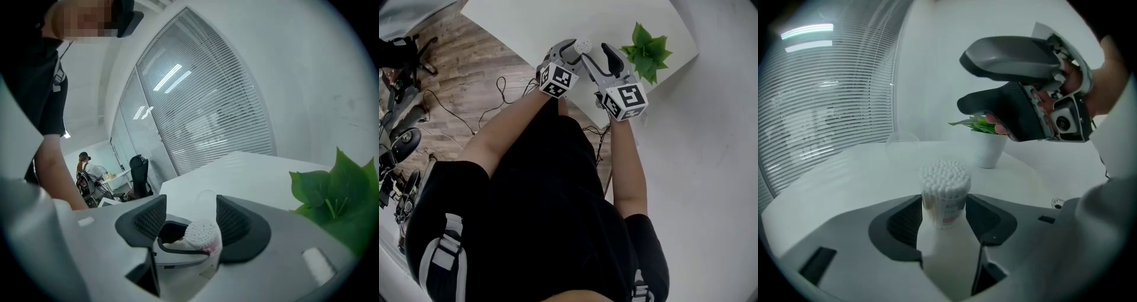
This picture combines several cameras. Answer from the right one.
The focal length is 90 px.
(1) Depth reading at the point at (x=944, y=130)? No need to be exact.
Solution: 71 cm.
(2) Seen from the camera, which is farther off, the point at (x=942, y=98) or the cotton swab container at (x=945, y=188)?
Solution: The point at (x=942, y=98).
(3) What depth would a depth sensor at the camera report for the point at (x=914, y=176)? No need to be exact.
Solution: 20 cm.
